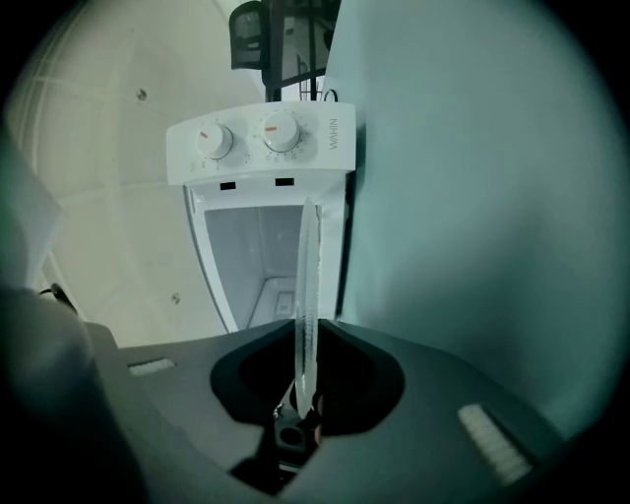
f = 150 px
**Question:** Guess how far the surface at <341, 112> is from the lens. Answer in a sentence.
**Answer:** The camera sees the surface at <341, 112> at a depth of 0.120 m.

**Question:** The surface at <320, 170> or the surface at <261, 203>, farther from camera? Answer in a sentence.
**Answer:** Of the surface at <320, 170> and the surface at <261, 203>, the camera is farther from the surface at <261, 203>.

**Question:** Figure out whether the surface at <204, 148> or the surface at <198, 189> is nearer the camera. Answer in a sentence.
**Answer:** Between the surface at <198, 189> and the surface at <204, 148>, the one more in the foreground is the surface at <204, 148>.

**Question:** Tell me the distance from the viewpoint to the surface at <201, 217>. Answer in a sentence.
**Answer:** The camera depth at the surface at <201, 217> is 0.189 m.

**Question:** Depth of the surface at <211, 144> from the viewer? Answer in a sentence.
**Answer:** The camera depth at the surface at <211, 144> is 0.120 m.

